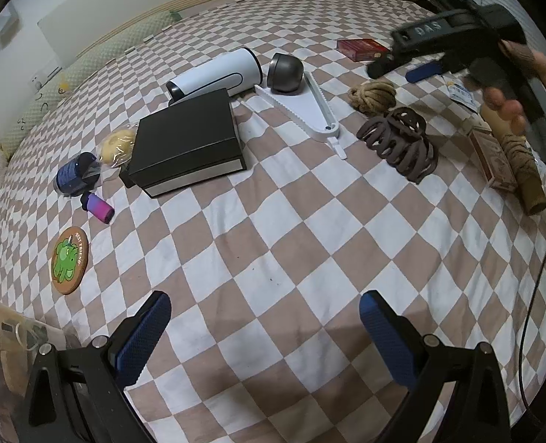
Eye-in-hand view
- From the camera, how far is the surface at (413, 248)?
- around 0.17 meters
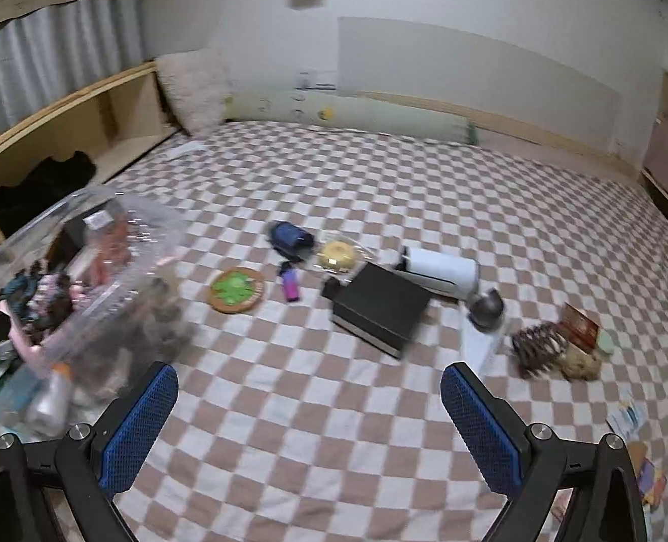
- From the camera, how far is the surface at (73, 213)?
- around 0.36 meters
